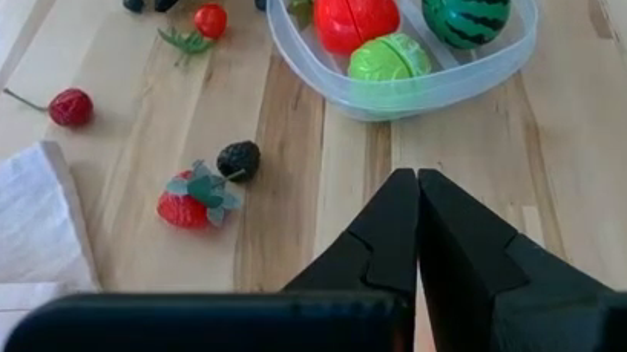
Q1. Does nudging the red apple at [353, 5] toward the left edge of the picture mean closing in on the striped melon sideways?
A1. no

Q2. If a loop walks image rows from top to bottom, which of the green apple at [390, 63] or the red apple at [353, 5] does it hit first?
A2. the red apple

Q3. Looking at a see-through print of this image from behind, is the red apple at [353, 5] to the left or right of the striped melon?
A3. right

